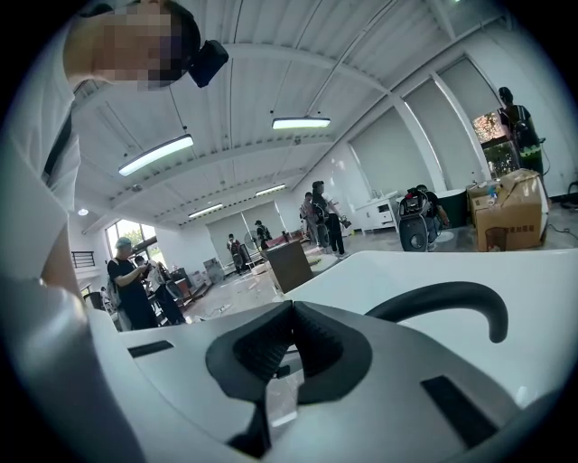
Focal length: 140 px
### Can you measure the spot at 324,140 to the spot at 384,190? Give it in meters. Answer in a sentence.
I get 2.96 m.

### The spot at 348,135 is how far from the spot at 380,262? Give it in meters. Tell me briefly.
Best guess: 5.59 m.

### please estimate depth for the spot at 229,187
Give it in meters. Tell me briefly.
Somewhere near 5.95 m.

